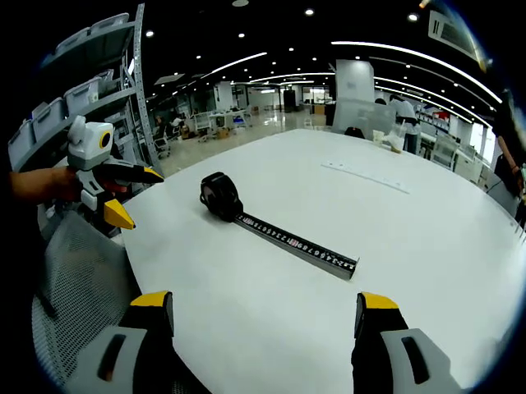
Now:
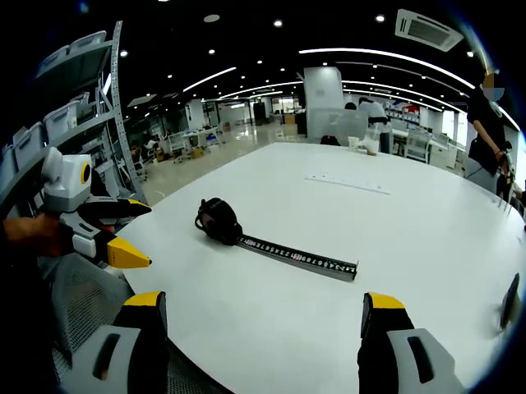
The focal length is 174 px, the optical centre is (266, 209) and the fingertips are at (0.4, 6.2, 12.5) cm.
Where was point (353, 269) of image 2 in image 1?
[352, 266]
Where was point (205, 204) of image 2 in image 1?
[208, 177]
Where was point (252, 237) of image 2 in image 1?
[251, 216]
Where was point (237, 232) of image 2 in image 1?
[237, 209]
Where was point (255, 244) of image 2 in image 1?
[253, 223]
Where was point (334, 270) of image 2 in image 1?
[330, 263]
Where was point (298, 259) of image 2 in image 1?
[294, 246]
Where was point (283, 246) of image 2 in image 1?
[281, 229]
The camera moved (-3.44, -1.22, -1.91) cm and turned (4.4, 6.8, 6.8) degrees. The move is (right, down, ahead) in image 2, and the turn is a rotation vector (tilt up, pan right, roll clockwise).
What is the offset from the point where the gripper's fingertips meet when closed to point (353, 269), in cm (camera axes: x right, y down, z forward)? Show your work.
In image 1: (352, 266)
Lens distortion: too large to triangulate
Estimated depth ≈ 23.8 cm
Right of the camera ≈ 13.7 cm
Down from the camera ≈ 9.6 cm
From the fingertips = (right, down, depth) − fingertips = (13.7, 9.6, 23.8) − (0.4, 6.2, 12.5) = (13.3, 3.4, 11.3) cm
Is that point where the fingertips would close? no
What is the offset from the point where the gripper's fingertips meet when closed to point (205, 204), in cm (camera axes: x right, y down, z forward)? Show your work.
In image 1: (208, 177)
Lens distortion: small
Without the rotation = (208, 177) rotated by (-4.4, -6.8, -6.8) degrees = (182, 198)
Parallax in x = 182 − 205 = -23 px
Pixels from centre = 182 − 266 = -84 px
Depth = (focal length × move right − pixels from centre × move ahead) ÷ parallax = (174 × (-3.44) − (-84) × (-1.91)) ÷ (-23) = (-598.56 − 160.44) ÷ (-23) = -759 ÷ (-23) = 33.0 cm
Right of the camera ≈ -11.9 cm
Down from the camera ≈ -0.9 cm
From the fingertips = (right, down, depth) − fingertips = (-11.9, -0.9, 33.0) − (0.4, 6.2, 12.5) = (-12.3, -7.1, 20.5) cm
Is that point where the fingertips would close? no
